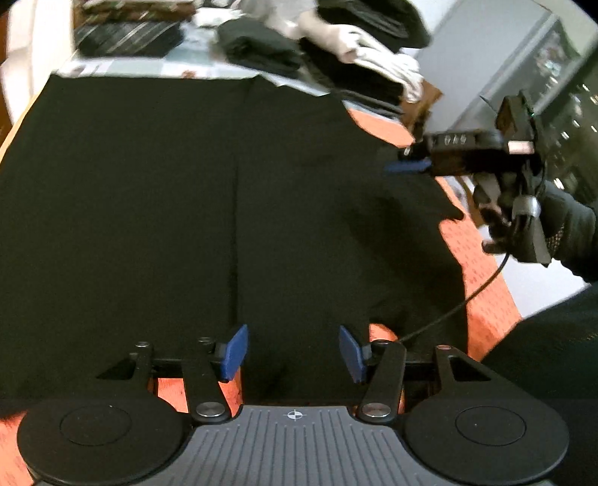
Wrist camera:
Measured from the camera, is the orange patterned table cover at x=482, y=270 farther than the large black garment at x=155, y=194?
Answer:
Yes.
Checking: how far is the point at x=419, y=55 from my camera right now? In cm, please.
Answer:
124.7 cm.
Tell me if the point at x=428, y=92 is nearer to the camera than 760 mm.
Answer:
No.
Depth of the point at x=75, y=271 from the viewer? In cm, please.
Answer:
15.8 cm.
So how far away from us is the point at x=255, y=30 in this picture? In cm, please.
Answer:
49.4 cm.
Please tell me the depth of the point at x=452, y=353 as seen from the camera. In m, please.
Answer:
0.086 m.
